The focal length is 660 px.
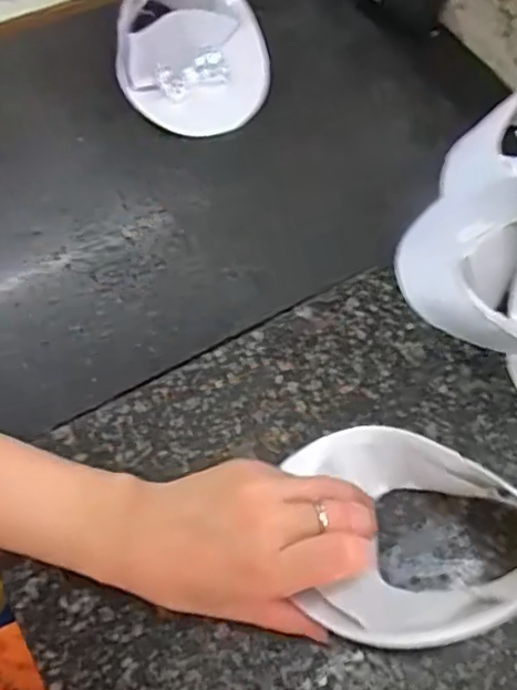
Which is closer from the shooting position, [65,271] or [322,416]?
[322,416]

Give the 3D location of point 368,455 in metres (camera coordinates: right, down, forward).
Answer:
(0.070, 0.070, 0.399)

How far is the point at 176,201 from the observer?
527 mm

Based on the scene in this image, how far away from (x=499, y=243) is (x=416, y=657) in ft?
0.905

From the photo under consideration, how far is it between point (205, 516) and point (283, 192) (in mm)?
290

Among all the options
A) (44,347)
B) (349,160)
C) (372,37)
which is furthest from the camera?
(372,37)

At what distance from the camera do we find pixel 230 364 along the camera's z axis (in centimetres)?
45.4

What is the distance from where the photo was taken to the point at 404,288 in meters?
0.470

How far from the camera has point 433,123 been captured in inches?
21.89

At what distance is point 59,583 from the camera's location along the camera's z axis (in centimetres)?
38.8

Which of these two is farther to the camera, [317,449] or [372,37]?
[372,37]

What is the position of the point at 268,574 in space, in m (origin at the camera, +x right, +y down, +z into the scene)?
(0.006, 0.110, 0.310)

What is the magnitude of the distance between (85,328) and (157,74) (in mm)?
236

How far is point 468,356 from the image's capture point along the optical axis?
0.446 metres

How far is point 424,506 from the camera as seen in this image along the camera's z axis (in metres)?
0.395

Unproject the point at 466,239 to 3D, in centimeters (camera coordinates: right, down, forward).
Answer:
(14.7, -7.2, 45.0)

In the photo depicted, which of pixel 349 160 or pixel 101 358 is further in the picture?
pixel 349 160

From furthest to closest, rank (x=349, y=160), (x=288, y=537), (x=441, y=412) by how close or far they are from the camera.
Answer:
(x=349, y=160) → (x=441, y=412) → (x=288, y=537)

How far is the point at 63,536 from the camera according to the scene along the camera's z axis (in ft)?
1.115

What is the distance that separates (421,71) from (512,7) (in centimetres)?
9.1

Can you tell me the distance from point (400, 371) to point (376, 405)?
0.031 metres

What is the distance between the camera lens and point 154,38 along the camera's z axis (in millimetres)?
590

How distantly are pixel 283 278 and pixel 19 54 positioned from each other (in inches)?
13.08
